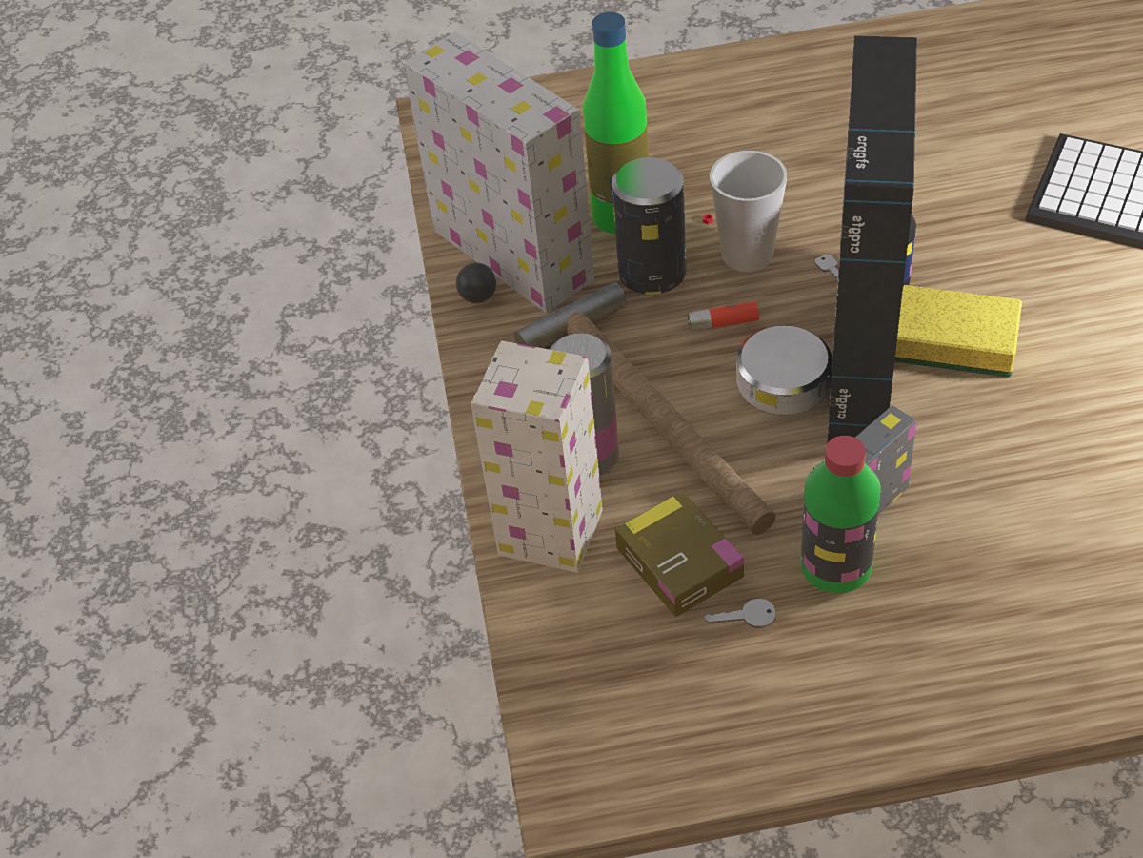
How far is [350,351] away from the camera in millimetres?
2511

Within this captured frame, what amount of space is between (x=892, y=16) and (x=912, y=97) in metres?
0.608

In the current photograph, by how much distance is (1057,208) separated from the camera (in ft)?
5.168

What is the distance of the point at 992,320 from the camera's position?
4.784 ft

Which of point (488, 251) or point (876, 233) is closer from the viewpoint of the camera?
point (876, 233)

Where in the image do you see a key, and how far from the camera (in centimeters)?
(828, 264), 156.3 centimeters

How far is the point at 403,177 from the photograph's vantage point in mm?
2775

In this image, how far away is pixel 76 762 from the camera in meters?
2.065

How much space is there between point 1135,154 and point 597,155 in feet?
1.778

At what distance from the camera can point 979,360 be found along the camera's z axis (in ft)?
4.750

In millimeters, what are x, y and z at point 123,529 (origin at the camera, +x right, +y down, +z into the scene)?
(-641, 144, 2310)

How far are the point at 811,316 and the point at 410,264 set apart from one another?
122.0 centimetres

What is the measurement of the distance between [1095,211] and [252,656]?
1215 millimetres

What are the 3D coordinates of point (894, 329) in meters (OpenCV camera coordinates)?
(0.260, -0.080, 1.302)

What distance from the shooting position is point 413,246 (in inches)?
104.65

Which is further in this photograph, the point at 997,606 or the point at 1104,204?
the point at 1104,204

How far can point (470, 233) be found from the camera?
1.580 metres

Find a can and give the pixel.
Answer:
(650, 225)

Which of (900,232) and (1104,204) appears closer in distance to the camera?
(900,232)
